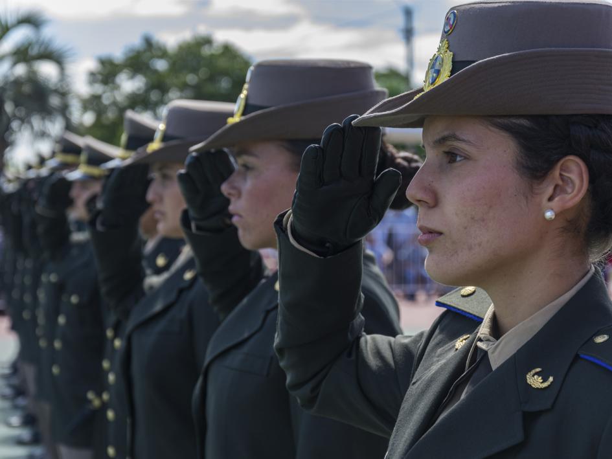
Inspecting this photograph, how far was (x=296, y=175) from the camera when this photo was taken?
2.95 meters

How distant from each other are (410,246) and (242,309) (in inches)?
524

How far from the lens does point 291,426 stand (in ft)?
8.70

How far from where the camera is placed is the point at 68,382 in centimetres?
588

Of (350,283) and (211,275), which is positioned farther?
(211,275)

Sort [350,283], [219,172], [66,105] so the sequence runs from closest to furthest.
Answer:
[350,283], [219,172], [66,105]

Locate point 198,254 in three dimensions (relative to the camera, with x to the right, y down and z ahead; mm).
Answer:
(-405, 95, 3379)

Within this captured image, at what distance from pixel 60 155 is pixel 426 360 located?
7.10 meters

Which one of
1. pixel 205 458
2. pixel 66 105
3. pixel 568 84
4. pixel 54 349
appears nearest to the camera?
pixel 568 84

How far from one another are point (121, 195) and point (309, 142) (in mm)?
1971

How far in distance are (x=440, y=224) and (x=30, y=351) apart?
27.0ft

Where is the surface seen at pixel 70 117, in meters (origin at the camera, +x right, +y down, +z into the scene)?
(-5.10, -2.43, 19.44)

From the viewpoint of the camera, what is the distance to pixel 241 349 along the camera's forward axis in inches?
109

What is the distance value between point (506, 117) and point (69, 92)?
61.4 feet

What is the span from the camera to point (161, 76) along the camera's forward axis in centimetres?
3419

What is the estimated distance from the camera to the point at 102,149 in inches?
263

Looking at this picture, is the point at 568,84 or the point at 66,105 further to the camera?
the point at 66,105

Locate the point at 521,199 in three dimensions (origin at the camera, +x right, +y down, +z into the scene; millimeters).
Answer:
(408, -58, 1701)

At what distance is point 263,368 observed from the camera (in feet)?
8.72

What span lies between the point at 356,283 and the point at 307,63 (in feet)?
3.62

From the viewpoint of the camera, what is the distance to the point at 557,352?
1600mm

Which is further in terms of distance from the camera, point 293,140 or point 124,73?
point 124,73

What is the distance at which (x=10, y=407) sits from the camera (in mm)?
10422
